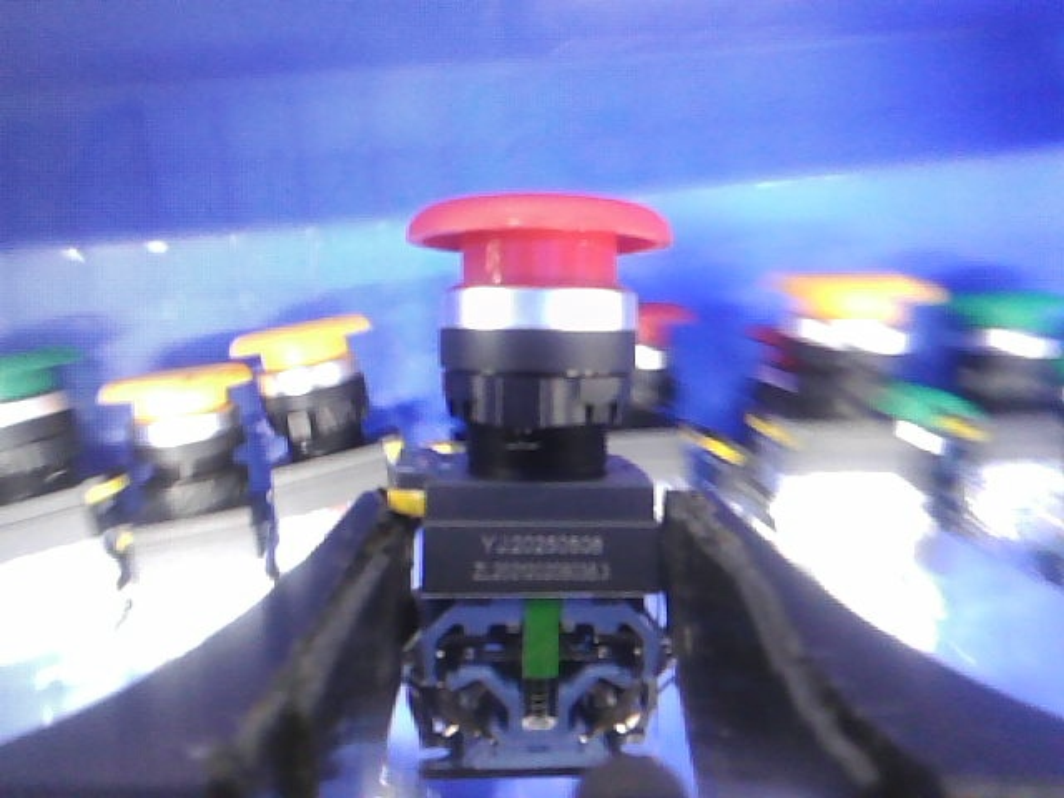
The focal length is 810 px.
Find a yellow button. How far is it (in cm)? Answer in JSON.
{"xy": [286, 348], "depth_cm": 22.8}
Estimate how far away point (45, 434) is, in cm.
21.9
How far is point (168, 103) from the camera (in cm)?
25.3
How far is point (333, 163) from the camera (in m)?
0.26
